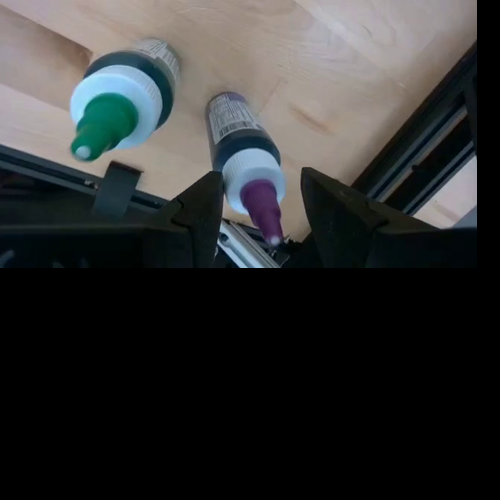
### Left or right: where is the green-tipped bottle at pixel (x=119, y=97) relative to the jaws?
left

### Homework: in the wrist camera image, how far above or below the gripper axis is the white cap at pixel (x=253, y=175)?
9 mm up

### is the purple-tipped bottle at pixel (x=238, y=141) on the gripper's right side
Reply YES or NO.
NO

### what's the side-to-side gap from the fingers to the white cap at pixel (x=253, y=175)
5 mm left

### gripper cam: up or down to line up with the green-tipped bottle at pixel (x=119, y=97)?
up

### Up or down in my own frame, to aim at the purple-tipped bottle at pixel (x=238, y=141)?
up

